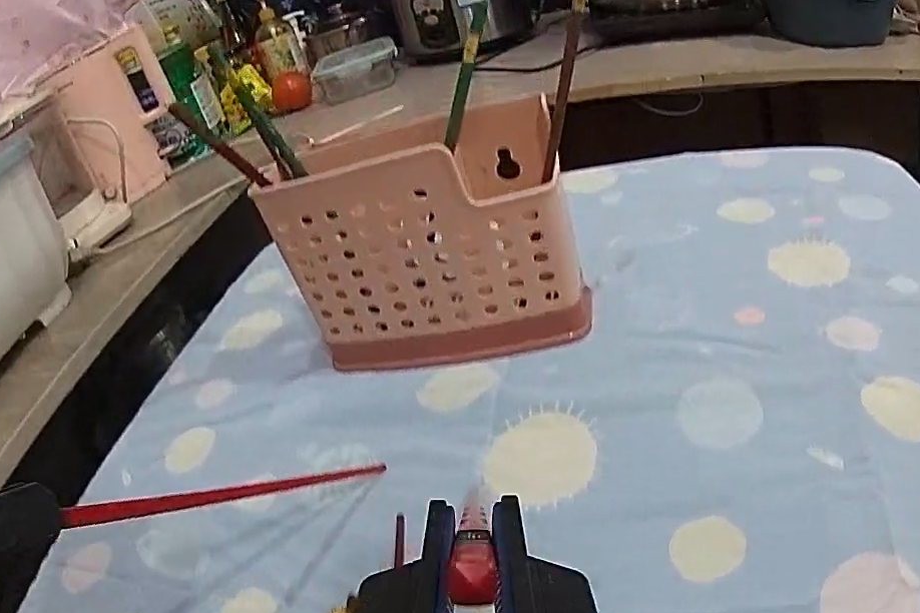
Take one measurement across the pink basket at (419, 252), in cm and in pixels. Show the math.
Physical span ≈ 16.1 cm
Edge pixels: (394, 127), (447, 363)
Span in the image = sqrt((447 - 394)^2 + (363 - 127)^2) = 242 px
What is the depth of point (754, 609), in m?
0.229
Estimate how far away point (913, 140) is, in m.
0.769
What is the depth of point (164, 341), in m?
0.738
